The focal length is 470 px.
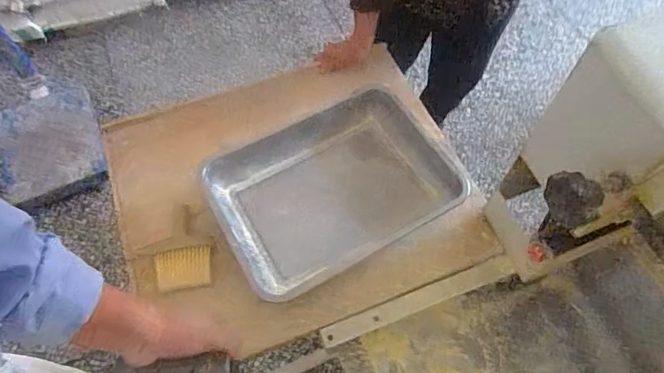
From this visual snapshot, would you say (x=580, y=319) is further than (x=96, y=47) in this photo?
No

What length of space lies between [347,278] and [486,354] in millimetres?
261

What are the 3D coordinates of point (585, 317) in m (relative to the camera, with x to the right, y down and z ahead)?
(0.439, 0.227, 0.806)

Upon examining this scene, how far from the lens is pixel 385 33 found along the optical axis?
1.146 metres

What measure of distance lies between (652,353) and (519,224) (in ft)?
1.035

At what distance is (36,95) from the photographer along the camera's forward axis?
5.416 ft

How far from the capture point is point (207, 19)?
192.4 cm

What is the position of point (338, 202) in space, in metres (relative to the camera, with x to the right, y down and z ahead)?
(0.012, 0.029, 0.852)

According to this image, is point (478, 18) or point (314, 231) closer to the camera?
point (314, 231)

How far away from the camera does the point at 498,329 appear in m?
0.781

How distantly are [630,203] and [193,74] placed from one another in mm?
1655

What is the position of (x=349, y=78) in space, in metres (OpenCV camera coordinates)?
(0.037, -0.228, 0.987)

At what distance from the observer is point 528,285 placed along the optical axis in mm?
813

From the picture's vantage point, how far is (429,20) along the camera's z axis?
3.527 ft

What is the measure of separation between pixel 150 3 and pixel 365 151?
1438mm

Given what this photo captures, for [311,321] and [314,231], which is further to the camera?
[314,231]

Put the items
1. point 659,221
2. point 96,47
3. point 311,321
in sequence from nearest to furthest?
point 659,221
point 311,321
point 96,47

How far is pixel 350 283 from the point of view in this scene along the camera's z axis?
2.456 ft

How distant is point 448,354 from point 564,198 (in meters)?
0.389

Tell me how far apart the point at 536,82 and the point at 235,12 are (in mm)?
1246

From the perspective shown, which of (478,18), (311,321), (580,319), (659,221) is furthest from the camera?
(478,18)

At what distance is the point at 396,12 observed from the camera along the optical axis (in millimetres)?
1078

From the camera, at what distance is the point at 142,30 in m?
1.863
